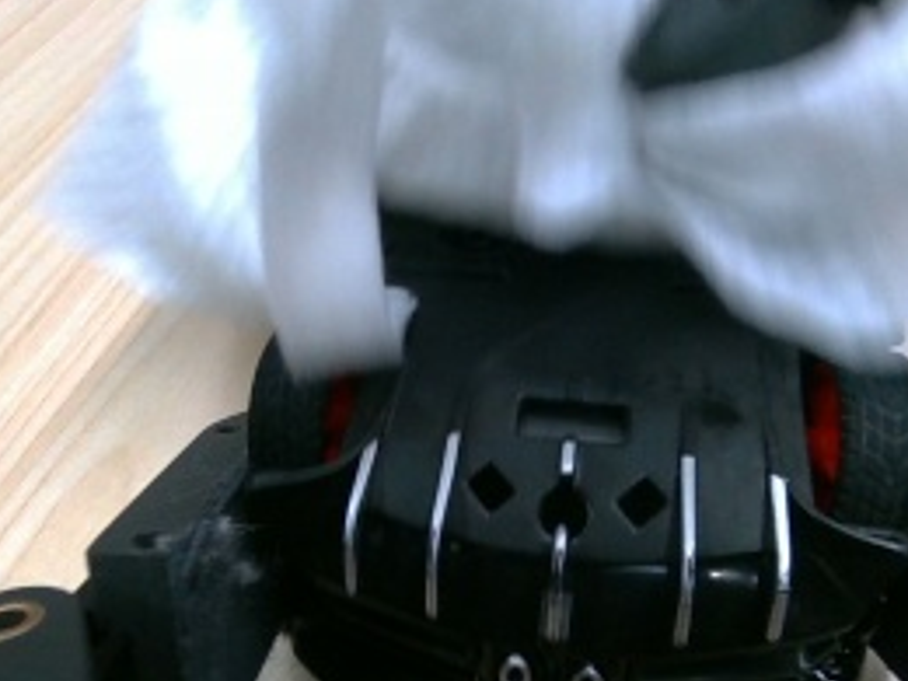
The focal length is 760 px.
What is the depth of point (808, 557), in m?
0.069
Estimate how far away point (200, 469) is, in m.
0.079
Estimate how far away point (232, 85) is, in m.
0.084
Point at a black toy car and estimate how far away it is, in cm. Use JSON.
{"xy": [581, 515], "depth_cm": 6.8}
